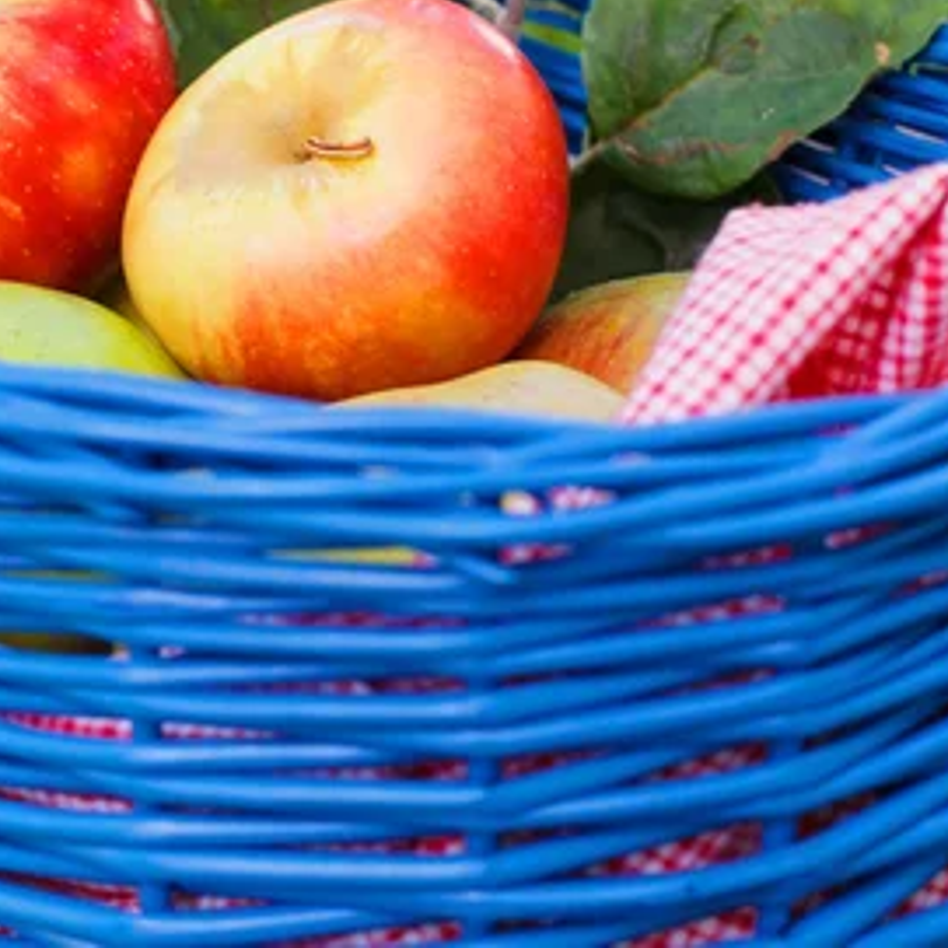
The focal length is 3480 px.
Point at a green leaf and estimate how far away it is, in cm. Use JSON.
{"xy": [774, 1], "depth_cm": 61.8}
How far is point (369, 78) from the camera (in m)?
0.57
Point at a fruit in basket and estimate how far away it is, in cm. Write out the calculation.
Pixel: (351, 204)
Edges: (138, 306), (554, 103)
Size in pixels = √((554 − 138)² + (306 − 103)²) = 463 px
Physical size ≈ 7.5 cm
Depth = focal length × physical size ÷ size in pixels = 3480 × 7.5 ÷ 463 = 56.4 cm
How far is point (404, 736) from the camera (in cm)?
46.8
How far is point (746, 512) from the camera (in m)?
0.46
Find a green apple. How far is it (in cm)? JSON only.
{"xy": [33, 327], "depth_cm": 56.8}
